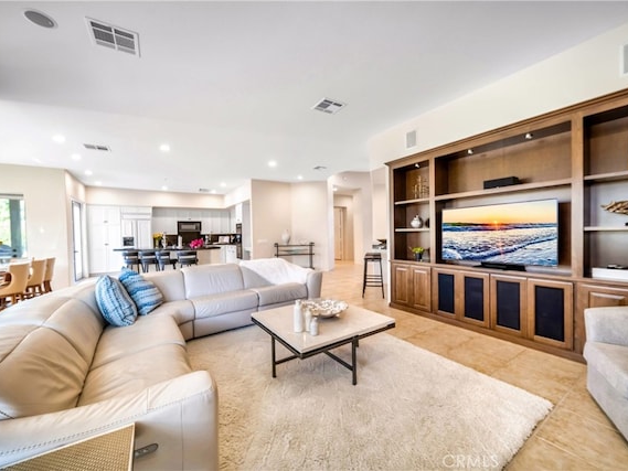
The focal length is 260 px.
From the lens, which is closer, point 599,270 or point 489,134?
point 599,270

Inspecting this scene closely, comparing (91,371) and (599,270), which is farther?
(599,270)

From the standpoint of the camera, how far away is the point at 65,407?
1.19 m

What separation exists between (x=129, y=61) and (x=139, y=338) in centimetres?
246

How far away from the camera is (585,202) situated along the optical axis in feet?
8.01

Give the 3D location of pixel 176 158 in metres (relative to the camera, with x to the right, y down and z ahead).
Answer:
(-2.98, -1.67, 5.61)

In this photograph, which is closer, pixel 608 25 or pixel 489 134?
pixel 608 25

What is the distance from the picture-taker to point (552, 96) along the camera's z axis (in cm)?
251

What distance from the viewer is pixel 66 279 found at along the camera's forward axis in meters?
6.08

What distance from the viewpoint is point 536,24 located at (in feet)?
6.88

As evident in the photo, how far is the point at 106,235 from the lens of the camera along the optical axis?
28.2 feet

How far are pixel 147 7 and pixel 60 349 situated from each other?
2275mm

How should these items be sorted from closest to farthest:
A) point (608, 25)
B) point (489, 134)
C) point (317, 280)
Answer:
point (608, 25) < point (489, 134) < point (317, 280)

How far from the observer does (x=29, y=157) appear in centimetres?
517

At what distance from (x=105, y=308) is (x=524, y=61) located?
461 cm

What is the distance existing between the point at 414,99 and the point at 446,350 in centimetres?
295

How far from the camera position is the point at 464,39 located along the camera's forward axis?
2.23 metres

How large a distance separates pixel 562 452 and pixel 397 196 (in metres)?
3.34

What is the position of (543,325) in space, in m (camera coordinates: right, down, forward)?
(2.30, 0.91, 2.59)

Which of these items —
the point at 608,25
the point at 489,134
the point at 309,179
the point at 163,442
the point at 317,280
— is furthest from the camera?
the point at 309,179

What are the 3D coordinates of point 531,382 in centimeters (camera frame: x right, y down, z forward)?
(176, 119, 210)

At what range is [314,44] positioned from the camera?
2.23m

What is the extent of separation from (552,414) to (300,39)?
3340 mm
